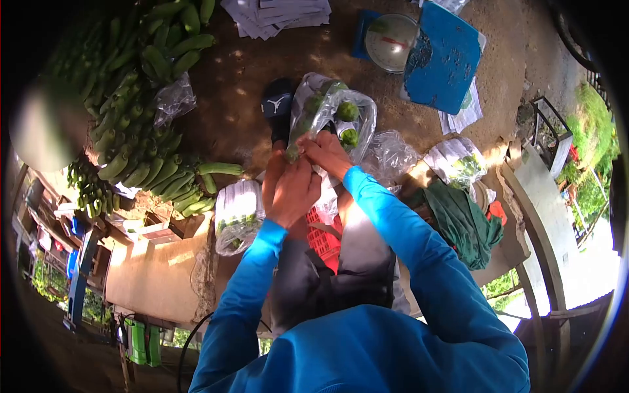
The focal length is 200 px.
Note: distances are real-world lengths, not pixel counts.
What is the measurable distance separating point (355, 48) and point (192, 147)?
2.895ft

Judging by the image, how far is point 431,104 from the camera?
1.465ft

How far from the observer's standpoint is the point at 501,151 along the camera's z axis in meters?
0.938

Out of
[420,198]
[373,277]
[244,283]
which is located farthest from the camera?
[420,198]

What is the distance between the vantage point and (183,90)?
0.498 m

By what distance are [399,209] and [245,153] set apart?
738 millimetres

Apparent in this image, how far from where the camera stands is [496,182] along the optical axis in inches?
41.64

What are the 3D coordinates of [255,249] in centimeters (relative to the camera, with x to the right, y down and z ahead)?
(-11.8, 8.1, 35.2)

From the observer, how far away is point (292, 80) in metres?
0.609

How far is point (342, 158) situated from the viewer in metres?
0.370

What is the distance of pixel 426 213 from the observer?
113.9 centimetres

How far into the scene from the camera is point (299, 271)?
1.442 ft

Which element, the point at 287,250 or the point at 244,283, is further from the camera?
the point at 287,250

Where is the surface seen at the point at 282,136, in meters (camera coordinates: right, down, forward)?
(-0.124, -0.233, 0.642)

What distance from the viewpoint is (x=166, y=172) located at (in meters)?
0.649

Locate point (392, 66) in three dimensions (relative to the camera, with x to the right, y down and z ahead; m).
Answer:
(0.225, -0.424, 0.475)

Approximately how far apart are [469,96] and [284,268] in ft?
3.518

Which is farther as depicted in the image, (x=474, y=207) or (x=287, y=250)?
(x=474, y=207)

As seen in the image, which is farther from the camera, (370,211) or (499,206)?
(499,206)

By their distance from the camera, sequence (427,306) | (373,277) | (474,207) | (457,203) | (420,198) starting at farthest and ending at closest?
(420,198) > (457,203) > (474,207) > (373,277) > (427,306)

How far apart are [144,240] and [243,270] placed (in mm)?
1733

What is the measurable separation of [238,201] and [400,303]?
30.22 inches

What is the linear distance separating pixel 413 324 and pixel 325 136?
0.357 metres
